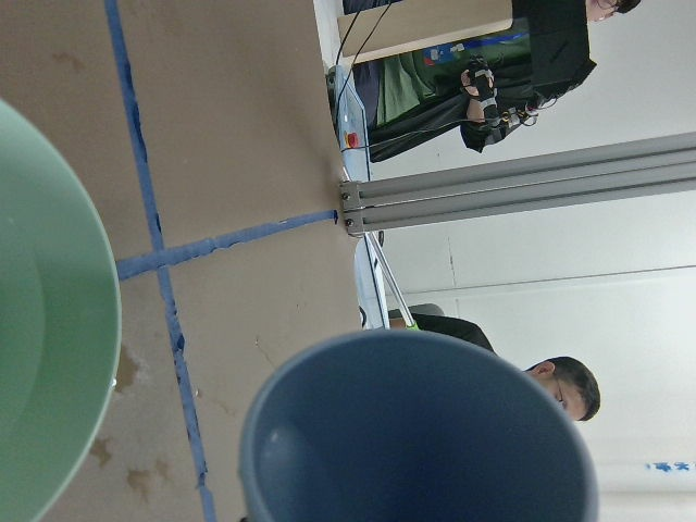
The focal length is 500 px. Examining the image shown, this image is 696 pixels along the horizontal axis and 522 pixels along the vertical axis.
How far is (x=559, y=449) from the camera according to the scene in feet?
0.45

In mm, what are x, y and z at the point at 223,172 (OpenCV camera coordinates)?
(-86, -59, 344)

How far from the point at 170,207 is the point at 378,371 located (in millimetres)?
173

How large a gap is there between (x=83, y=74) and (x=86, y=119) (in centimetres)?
2.0

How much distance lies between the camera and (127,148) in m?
0.25

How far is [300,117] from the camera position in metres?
0.52

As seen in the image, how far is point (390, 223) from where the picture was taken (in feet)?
2.01

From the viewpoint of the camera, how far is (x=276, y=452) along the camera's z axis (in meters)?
0.15

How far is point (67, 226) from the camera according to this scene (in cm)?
16.1

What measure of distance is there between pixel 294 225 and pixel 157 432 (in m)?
0.25

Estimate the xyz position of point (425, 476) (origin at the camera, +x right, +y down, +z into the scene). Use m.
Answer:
(0.025, 0.071, 0.164)

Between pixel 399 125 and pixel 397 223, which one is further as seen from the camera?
pixel 399 125

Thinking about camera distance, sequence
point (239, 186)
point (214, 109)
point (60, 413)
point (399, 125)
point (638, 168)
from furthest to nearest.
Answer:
point (399, 125) > point (638, 168) > point (239, 186) > point (214, 109) > point (60, 413)

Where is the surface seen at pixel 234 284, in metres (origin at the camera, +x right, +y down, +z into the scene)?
(-0.078, 0.017, 0.341)

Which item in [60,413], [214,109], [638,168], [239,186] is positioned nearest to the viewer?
[60,413]

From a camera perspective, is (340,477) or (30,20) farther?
(30,20)

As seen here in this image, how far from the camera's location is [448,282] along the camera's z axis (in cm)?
257.2

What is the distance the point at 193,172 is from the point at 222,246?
0.05 metres

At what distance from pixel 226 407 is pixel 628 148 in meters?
0.49

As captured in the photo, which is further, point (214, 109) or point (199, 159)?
point (214, 109)

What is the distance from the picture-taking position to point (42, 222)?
6.26 inches

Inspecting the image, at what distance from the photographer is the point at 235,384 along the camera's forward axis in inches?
12.85

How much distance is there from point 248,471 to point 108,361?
0.233ft
